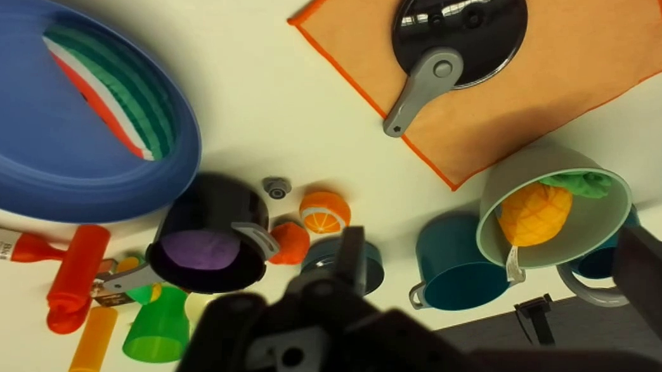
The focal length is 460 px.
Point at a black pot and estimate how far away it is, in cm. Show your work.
Position in the image: (219, 213)
Endpoints: (189, 289), (249, 186)
Size in pixels = sqrt((249 - 189)**2 + (289 - 186)**2) = 119 px
Real size ~ 13.2 cm
Distance from the camera = focal length * real size / size in pixels = 460 * 13.2 / 119 = 51.0 cm
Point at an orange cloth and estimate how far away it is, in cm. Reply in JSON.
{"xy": [597, 47], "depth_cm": 45.1}
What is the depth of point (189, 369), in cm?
8.8
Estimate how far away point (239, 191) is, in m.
0.505
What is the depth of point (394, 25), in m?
0.402
